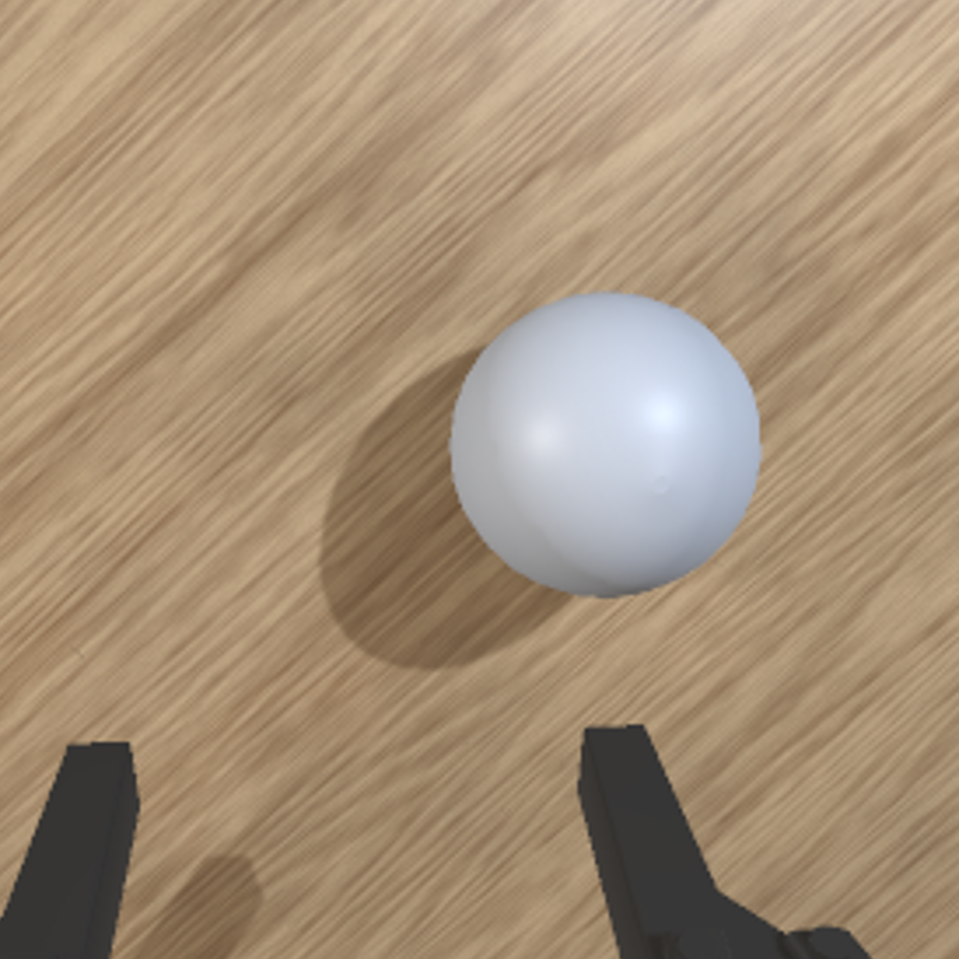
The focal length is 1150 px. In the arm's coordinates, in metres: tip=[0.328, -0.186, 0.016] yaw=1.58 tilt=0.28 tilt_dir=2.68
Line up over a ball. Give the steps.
Ball: at (607, 446)
Where the gripper would land: (305, 585)
Error right in the picture ~ 0.045 m
Error up in the picture ~ 0.041 m
Picture right, in the arm's axes = (cos(yaw), sin(yaw)) = (cos(1.58), sin(1.58)) = (-0.009, 1.000)
Picture up, in the arm's axes = (-sin(yaw), cos(yaw)) = (-1.000, -0.009)
Move = error right * picture right + error up * picture up = 0.045 * (-0.009, 1.000) + 0.041 * (-1.000, -0.009) = (-0.041, 0.045) m
Target = tip + move = (0.328, -0.186) + (-0.041, 0.045) = (0.287, -0.141) m
Distance to move = sqrt((-0.041)**2 + 0.045**2) = 0.061 m
Lined up to begin with (within 0.02 m)? 0.061 >= 0.02, so no
